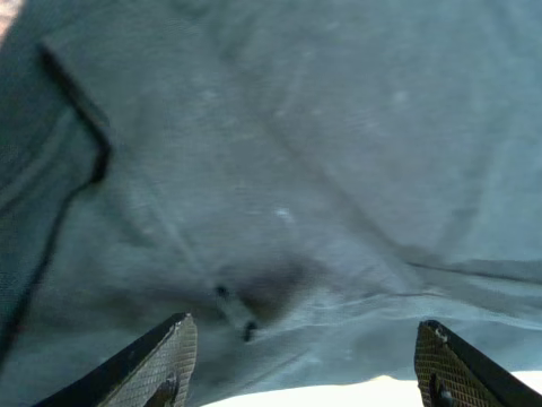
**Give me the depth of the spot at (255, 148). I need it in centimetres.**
In camera coordinates, the spot at (255, 148) has a depth of 14.4 centimetres.

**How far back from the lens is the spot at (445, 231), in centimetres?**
Along the camera's viewing axis, the spot at (445, 231) is 20.1 centimetres out.

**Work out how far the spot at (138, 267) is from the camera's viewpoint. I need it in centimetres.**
Along the camera's viewing axis, the spot at (138, 267) is 13.3 centimetres out.

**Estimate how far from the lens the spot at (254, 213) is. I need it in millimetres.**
Measured from the camera, the spot at (254, 213) is 148 millimetres away.

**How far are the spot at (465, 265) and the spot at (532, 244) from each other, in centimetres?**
The 3D distance between the spot at (465, 265) and the spot at (532, 244) comes to 7.6 centimetres.

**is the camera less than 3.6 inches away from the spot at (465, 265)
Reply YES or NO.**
NO

